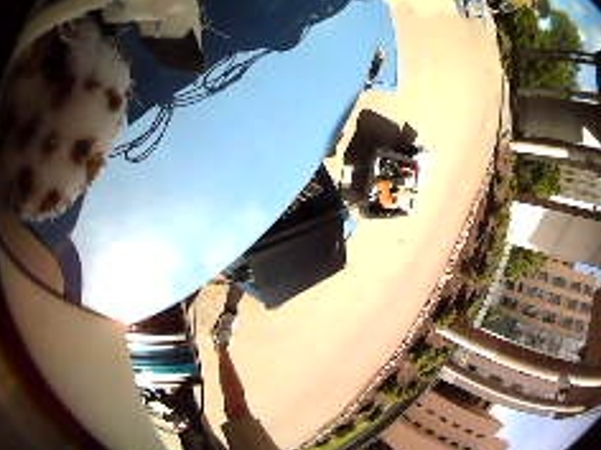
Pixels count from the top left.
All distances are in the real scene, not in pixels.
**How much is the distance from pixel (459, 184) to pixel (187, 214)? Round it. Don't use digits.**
three hundred sixty-seven centimetres

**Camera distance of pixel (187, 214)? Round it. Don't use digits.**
nineteen centimetres

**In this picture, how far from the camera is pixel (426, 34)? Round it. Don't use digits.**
one hundred ten centimetres

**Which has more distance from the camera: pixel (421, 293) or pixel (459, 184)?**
pixel (421, 293)

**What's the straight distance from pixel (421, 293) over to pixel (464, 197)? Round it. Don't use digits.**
two hundred three centimetres

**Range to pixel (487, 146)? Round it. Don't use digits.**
three hundred eight centimetres

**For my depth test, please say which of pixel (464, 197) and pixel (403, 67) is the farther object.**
pixel (464, 197)

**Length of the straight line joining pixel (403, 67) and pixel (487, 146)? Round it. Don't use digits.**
four hundred twenty-seven centimetres

